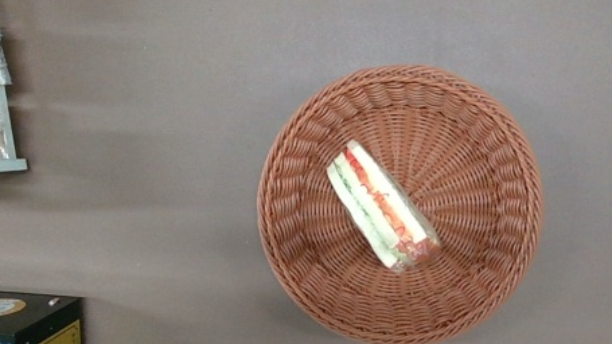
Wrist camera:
Would it be wrong to call the sandwich the larger one compared with the round reddish-brown wicker basket @ (310, 262)?
yes
Along a one-metre shelf, which could you line up fewer of, end to end: the round reddish-brown wicker basket @ (310, 262) or the sandwich?
the round reddish-brown wicker basket
